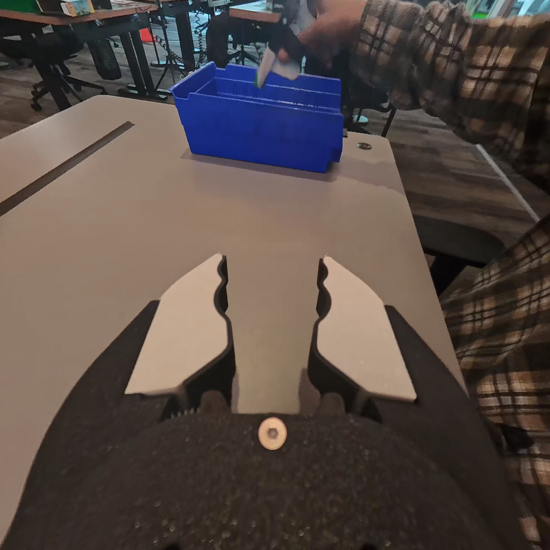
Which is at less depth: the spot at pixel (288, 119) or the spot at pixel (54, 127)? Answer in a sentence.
It looks like the spot at pixel (288, 119) is nearer.
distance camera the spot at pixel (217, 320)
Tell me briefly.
About 8.2 centimetres.
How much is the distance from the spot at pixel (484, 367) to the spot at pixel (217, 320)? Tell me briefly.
Estimated: 30.8 centimetres.
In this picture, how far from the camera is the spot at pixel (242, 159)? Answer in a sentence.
The camera is 44.4 centimetres from the spot at pixel (242, 159).
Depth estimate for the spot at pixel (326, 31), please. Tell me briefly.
Around 33.1 centimetres.
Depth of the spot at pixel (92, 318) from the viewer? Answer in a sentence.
The camera is 23.4 centimetres from the spot at pixel (92, 318).
